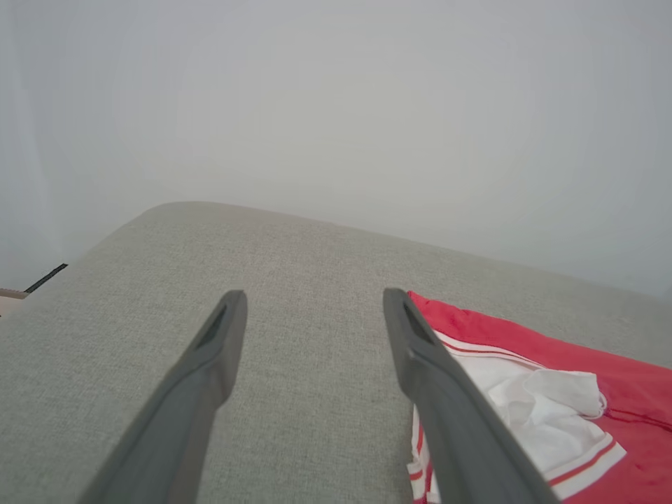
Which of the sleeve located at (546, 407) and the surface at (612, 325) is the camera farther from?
The surface at (612, 325) is more distant.
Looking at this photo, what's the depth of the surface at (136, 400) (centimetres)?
Its depth is about 21.6 centimeters.
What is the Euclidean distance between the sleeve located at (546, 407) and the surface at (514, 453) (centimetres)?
It comes to 23.9 centimeters.
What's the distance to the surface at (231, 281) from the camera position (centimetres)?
Somewhere near 32.5 centimeters.
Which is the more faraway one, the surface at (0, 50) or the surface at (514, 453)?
The surface at (0, 50) sits farther back.
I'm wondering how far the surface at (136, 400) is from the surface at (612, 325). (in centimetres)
About 42.5 centimeters apart.
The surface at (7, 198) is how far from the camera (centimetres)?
Somewhere near 60.6 centimeters.
